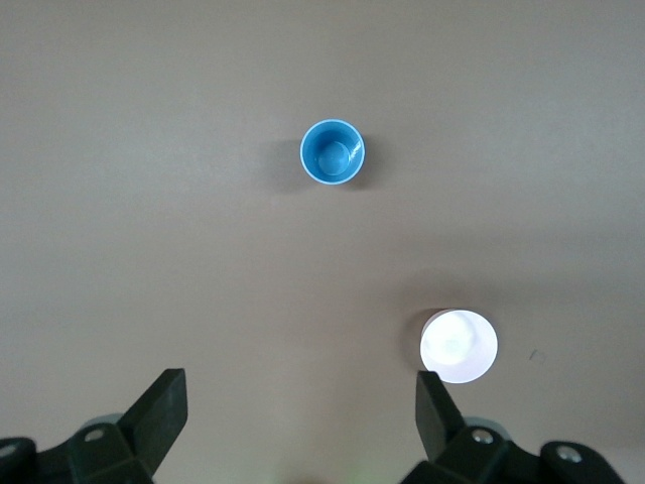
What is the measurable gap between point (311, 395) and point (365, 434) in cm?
11.5

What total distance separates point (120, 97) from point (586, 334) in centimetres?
83.3

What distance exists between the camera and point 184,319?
646 mm

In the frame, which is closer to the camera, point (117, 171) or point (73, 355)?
point (117, 171)

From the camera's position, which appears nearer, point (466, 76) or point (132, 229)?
point (466, 76)

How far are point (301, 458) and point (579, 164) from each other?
0.662 metres

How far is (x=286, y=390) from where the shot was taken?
65.9 centimetres

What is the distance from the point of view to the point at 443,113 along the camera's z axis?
0.592 metres

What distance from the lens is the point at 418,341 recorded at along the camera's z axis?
64.3 centimetres

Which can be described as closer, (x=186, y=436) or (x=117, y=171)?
(x=117, y=171)

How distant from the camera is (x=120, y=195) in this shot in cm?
62.0

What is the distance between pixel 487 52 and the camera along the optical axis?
1.894ft

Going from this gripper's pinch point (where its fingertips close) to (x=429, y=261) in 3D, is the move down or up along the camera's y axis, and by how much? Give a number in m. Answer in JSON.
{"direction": "up", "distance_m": 0.038}

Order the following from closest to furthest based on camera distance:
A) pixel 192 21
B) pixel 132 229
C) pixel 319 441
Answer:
pixel 192 21 → pixel 132 229 → pixel 319 441

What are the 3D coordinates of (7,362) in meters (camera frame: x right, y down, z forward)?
(-0.545, 0.199, 0.664)

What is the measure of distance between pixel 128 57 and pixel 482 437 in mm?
685

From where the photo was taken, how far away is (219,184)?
61.5 cm

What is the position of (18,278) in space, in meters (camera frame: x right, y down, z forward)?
(-0.511, 0.054, 0.644)

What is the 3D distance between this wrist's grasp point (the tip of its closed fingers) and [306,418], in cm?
55.3

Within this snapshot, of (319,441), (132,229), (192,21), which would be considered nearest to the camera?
(192,21)

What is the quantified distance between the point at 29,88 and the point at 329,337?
61.1 centimetres

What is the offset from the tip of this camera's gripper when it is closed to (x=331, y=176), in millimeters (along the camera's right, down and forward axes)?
(18, -166, 419)

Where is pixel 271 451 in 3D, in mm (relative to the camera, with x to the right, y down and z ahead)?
(-94, 356, 675)

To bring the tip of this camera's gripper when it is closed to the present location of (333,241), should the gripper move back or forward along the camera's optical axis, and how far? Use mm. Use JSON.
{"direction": "forward", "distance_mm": 459}

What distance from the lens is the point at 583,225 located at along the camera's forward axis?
60.9 centimetres

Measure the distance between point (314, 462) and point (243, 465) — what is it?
0.126 m

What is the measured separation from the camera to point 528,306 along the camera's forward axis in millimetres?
630
